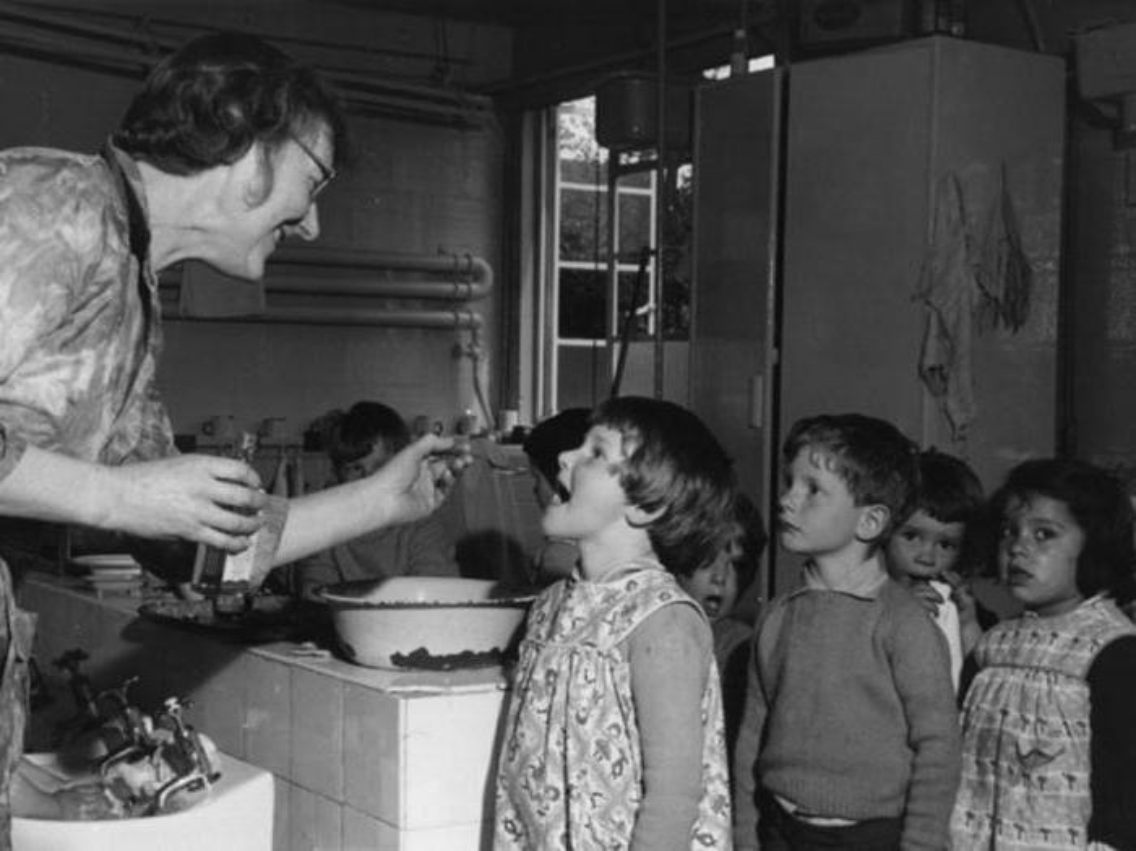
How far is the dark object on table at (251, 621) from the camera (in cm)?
298.2
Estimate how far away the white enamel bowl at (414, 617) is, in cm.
250.0
